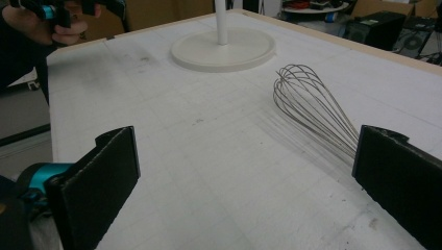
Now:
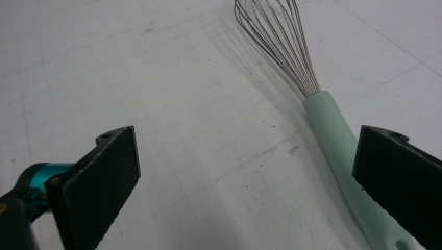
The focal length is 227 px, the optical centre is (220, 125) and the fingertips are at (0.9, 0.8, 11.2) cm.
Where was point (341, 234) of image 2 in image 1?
out of view
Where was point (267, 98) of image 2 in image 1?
[327, 173]
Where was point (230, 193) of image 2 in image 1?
out of view
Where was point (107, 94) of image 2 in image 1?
[173, 179]
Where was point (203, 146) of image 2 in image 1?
[282, 226]
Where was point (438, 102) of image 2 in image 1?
out of view
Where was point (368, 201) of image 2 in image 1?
out of view
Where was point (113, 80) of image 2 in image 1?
[175, 166]
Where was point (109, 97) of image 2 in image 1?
[175, 182]
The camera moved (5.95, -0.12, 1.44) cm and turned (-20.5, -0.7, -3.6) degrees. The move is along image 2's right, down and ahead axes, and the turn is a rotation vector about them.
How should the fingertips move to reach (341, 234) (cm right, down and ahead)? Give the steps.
In image 1: out of view, so can't triangulate
Depth ≈ 14.0 cm
Right of the camera ≈ 7.6 cm
Down from the camera ≈ 6.8 cm
Offset = (right, down, depth) − fingertips = (7.6, 6.8, 14.0) − (0.9, 0.8, 11.2) = (6.7, 6.0, 2.8) cm
Between the fingers? no
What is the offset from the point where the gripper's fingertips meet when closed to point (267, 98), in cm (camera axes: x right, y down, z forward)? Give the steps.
In image 1: (327, 173)
Lens distortion: small
With the camera's turn undone = (327, 173) rotated by (20.5, 0.7, 3.6) degrees = (328, 98)
Disparity in x = 328 − 267 = 61 px
Pixels from centre = 328 − 220 = 108 px
Depth = (focal length × move right − pixels from centre × move ahead) ÷ disparity = (227 × 5.95 − 108 × 1.44) ÷ 61 = (1350.65 − 155.52) ÷ 61 = 1195.13 ÷ 61 = 19.6 cm
Right of the camera = (x − centre x) × depth ÷ focal length = (267 − 220) × 19.6 ÷ 227 = 4.1 cm
Down from the camera = (y − centre y) × depth ÷ focal length = (98 − 125) × 19.6 ÷ 227 = -2.3 cm
Offset = (right, down, depth) − fingertips = (4.1, -2.3, 19.6) − (0.9, 0.8, 11.2) = (3.2, -3.1, 8.4) cm
Between the fingers? no
